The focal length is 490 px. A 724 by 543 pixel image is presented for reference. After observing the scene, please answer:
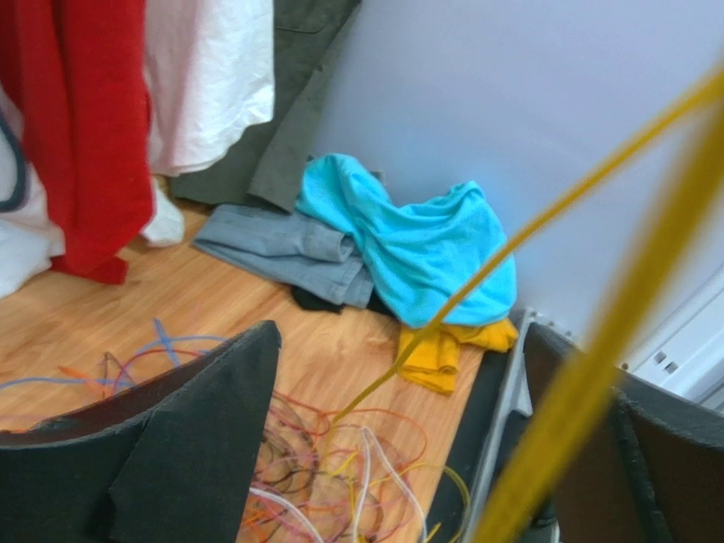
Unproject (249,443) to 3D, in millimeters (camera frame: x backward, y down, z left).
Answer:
(-122, 42, 27)

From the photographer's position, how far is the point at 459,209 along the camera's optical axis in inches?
23.87

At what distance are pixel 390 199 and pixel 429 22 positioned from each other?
0.733 feet

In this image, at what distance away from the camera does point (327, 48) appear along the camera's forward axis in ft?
1.92

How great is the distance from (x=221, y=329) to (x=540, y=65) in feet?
1.52

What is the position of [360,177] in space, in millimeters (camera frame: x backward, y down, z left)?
(-610, -116, 0)

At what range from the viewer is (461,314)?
1.907 ft

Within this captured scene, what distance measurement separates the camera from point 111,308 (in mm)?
495

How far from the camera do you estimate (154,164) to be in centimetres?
37.9

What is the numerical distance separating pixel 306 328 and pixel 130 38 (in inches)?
13.67

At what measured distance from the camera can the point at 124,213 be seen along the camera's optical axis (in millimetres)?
348

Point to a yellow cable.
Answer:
(607, 329)

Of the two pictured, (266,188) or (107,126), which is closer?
(107,126)

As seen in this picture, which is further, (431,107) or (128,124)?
(431,107)

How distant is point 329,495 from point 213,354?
13.74 inches

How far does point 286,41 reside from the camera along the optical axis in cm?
59.7

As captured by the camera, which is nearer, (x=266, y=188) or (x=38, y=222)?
(x=38, y=222)

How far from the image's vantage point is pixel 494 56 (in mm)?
571
